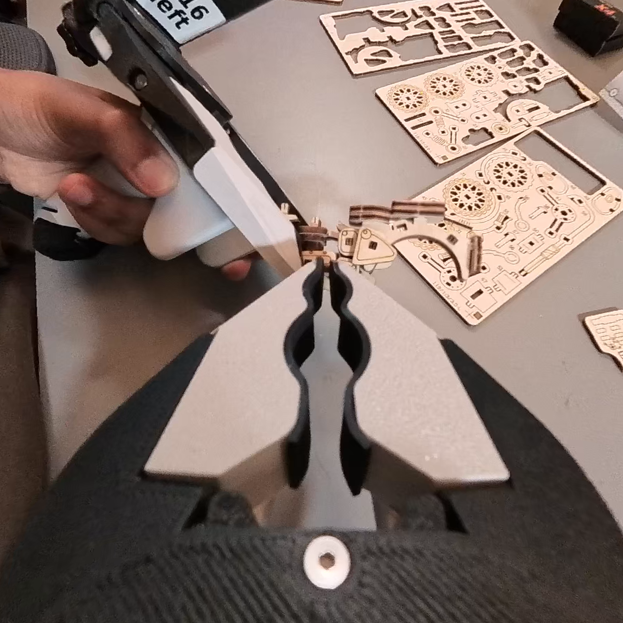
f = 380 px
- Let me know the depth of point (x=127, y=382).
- Point (x=127, y=382) sits about 20.7 cm away.
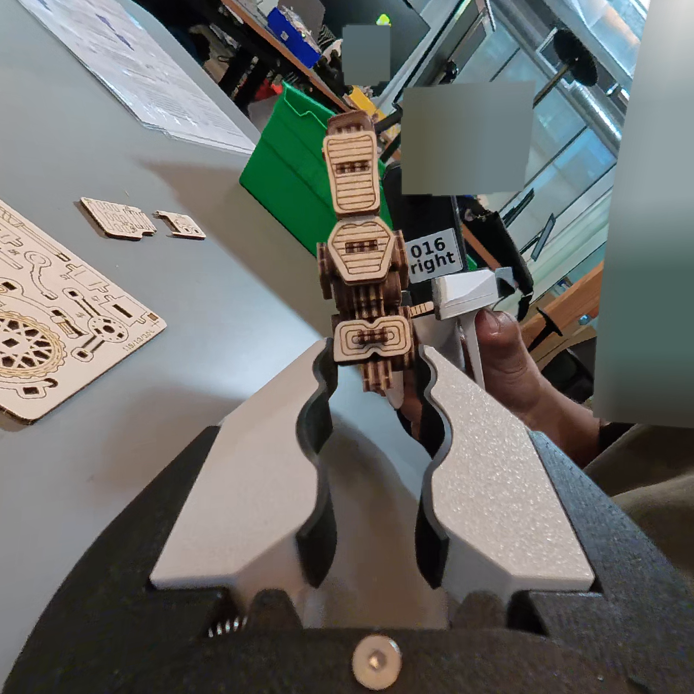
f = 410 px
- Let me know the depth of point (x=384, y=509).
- Point (x=384, y=509) sits about 24.3 cm away.
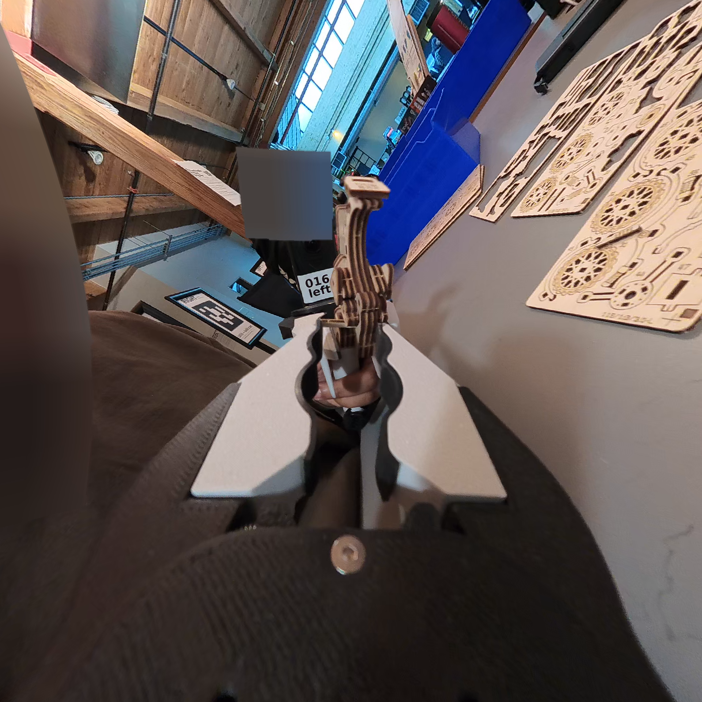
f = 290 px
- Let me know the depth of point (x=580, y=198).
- Point (x=580, y=198) sits about 20.8 cm away.
